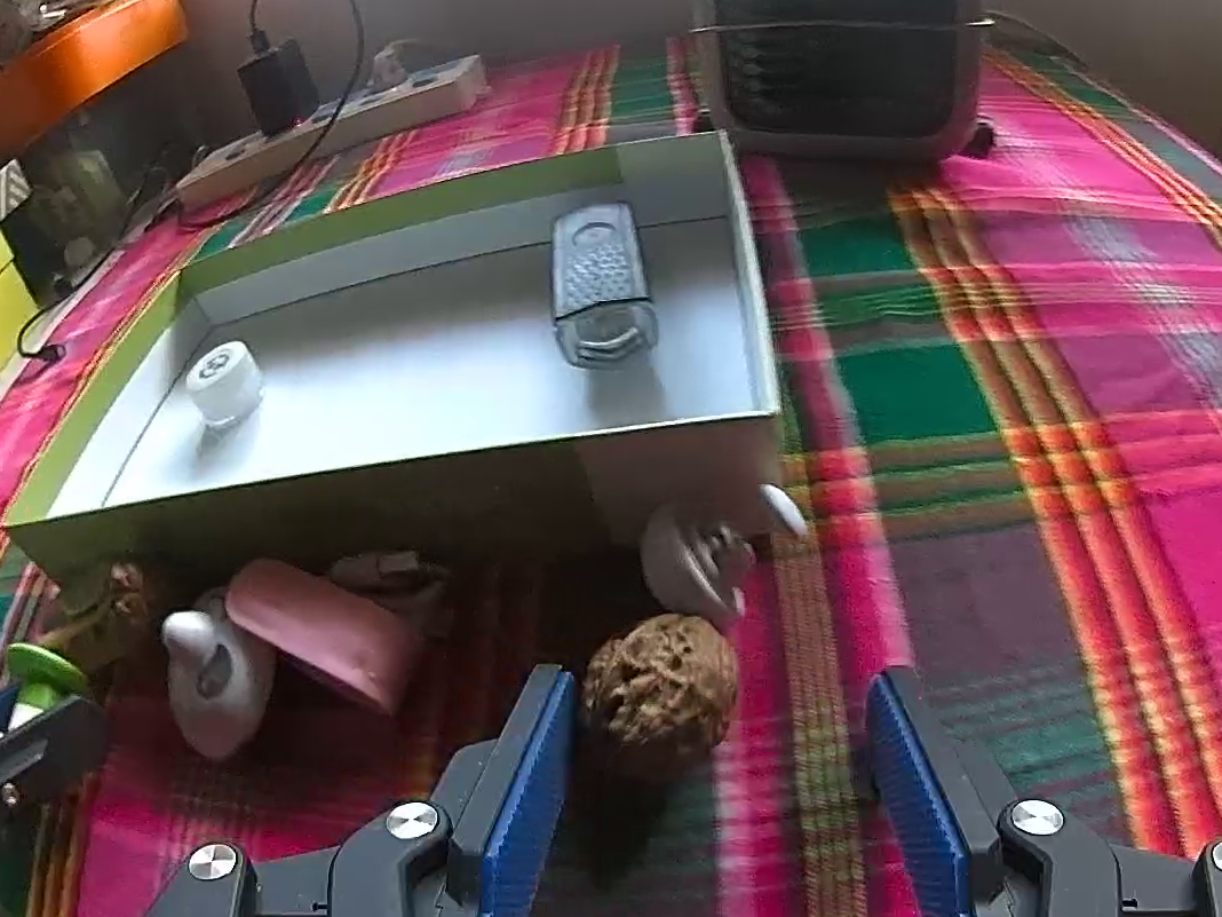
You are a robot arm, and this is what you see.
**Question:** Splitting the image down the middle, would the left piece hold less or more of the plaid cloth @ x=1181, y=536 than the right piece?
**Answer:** Less

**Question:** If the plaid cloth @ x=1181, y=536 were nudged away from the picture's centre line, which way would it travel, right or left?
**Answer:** Right

